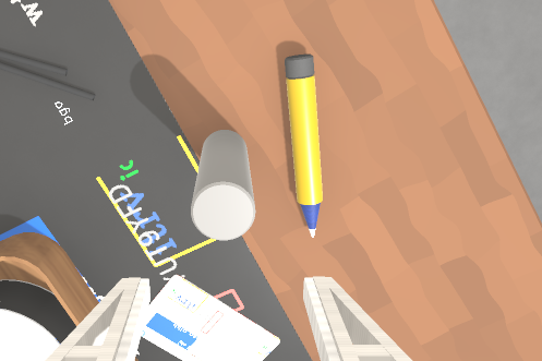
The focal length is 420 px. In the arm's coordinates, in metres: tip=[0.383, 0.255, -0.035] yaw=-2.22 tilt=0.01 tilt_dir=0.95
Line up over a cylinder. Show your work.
Cylinder: at (224, 188)
Where the gripper would land: (227, 190)
Gap right in the image: about -0.001 m
Gap up in the image: about 0.001 m
Image right, in the arm's axes = (cos(yaw), sin(yaw)) = (cos(-2.22), sin(-2.22)) = (-0.605, -0.797)
Image up, in the arm's axes = (-sin(yaw), cos(yaw)) = (0.797, -0.605)
Move = gap right * image right + gap up * image up = -0.001 * (-0.605, -0.797) + 0.001 * (0.797, -0.605) = (0.001, 0.000) m
Target = tip + move = (0.383, 0.255) + (0.001, 0.000) = (0.384, 0.255) m
Length of the move = sqrt(0.001^2 + 0.000^2) = 0.001 m
Already lined up (within 0.02 m)? 0.001 < 0.02, so yes
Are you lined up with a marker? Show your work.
Marker: at (304, 135)
Where the gripper would land: (227, 190)
Gap right in the image: about 0.041 m
Gap up in the image: about 0.004 m
Image right, in the arm's axes = (cos(yaw), sin(yaw)) = (cos(-2.22), sin(-2.22)) = (-0.605, -0.797)
Image up, in the arm's axes = (-sin(yaw), cos(yaw)) = (0.797, -0.605)
Move = gap right * image right + gap up * image up = 0.041 * (-0.605, -0.797) + 0.004 * (0.797, -0.605) = (-0.022, -0.035) m
Target = tip + move = (0.383, 0.255) + (-0.022, -0.035) = (0.361, 0.220) m
Length of the move = sqrt((-0.022)^2 + (-0.035)^2) = 0.041 m
Lined up (within 0.02 m)? 0.041 >= 0.02, so no
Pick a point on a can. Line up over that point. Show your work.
Can: at (1, 325)
Where the gripper would land: (227, 190)
Gap right in the image: about -0.126 m
Gap up in the image: about -0.097 m
Image right, in the arm's axes = (cos(yaw), sin(yaw)) = (cos(-2.22), sin(-2.22)) = (-0.605, -0.797)
Image up, in the arm's axes = (-sin(yaw), cos(yaw)) = (0.797, -0.605)
Move = gap right * image right + gap up * image up = -0.126 * (-0.605, -0.797) + (-0.097) * (0.797, -0.605) = (-0.001, 0.159) m
Target = tip + move = (0.383, 0.255) + (-0.001, 0.159) = (0.382, 0.414) m
Length of the move = sqrt((-0.001)^2 + 0.159^2) = 0.159 m
Already lined up (within 0.02 m)? 0.159 >= 0.02, so no
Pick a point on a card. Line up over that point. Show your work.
Card: at (203, 326)
Where the gripper would land: (227, 190)
Gap right in the image: about -0.016 m
Gap up in the image: about -0.129 m
Image right, in the arm's axes = (cos(yaw), sin(yaw)) = (cos(-2.22), sin(-2.22)) = (-0.605, -0.797)
Image up, in the arm's axes = (-sin(yaw), cos(yaw)) = (0.797, -0.605)
Move = gap right * image right + gap up * image up = -0.016 * (-0.605, -0.797) + (-0.129) * (0.797, -0.605) = (-0.093, 0.091) m
Target = tip + move = (0.383, 0.255) + (-0.093, 0.091) = (0.290, 0.346) m
Length of the move = sqrt((-0.093)^2 + 0.091^2) = 0.130 m
Already lined up (within 0.02 m)? 0.130 >= 0.02, so no
